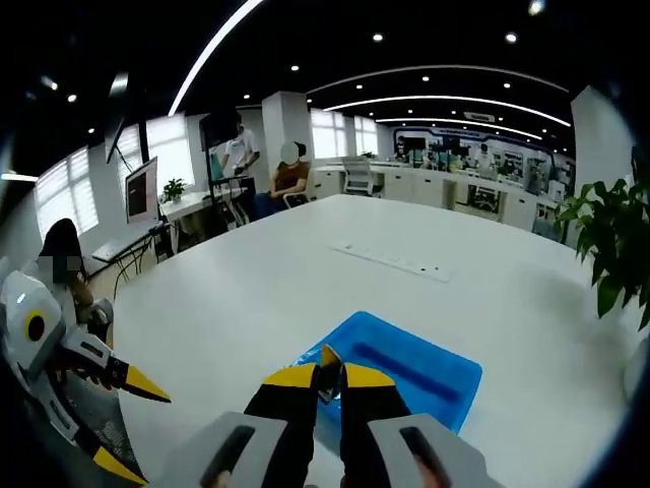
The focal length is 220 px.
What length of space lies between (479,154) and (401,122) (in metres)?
2.605

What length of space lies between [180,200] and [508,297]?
10.214 ft

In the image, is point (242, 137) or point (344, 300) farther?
point (242, 137)

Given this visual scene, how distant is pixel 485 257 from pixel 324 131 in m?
5.265

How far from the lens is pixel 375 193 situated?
2.753 m

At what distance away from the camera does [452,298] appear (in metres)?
0.332

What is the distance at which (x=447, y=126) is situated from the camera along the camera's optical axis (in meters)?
4.248

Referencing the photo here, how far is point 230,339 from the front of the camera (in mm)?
288

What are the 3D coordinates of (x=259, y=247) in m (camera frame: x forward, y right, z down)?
(0.585, -0.194, -0.027)

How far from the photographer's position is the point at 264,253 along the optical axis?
0.546 metres

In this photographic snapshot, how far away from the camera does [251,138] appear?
2186 millimetres

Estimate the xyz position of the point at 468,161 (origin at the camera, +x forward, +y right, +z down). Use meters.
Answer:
(3.719, 3.166, -2.164)

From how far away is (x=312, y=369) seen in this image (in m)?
0.090

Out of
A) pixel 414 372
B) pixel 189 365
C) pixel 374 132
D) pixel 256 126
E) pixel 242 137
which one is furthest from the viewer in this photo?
pixel 374 132

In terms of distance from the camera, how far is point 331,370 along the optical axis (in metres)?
0.099

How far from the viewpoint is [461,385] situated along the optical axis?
0.557 ft

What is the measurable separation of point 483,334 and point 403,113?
6.109 meters

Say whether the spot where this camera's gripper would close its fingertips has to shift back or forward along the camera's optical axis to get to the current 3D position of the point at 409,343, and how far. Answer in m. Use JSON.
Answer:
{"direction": "forward", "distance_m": 0.087}

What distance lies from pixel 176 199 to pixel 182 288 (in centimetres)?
277.8

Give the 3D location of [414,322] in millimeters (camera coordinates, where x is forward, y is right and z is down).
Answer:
(297, 132, 100)

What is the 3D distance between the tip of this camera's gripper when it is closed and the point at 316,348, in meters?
0.096

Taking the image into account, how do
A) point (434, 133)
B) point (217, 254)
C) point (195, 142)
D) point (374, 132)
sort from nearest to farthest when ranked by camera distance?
point (217, 254), point (195, 142), point (434, 133), point (374, 132)

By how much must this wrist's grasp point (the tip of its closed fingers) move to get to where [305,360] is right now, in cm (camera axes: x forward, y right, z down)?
(7.5, -2.8, 4.4)

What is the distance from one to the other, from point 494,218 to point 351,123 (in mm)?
4296

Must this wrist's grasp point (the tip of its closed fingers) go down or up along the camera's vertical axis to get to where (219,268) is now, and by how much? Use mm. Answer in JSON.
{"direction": "up", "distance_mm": 32}

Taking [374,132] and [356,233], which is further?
[374,132]

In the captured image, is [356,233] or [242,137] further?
[242,137]
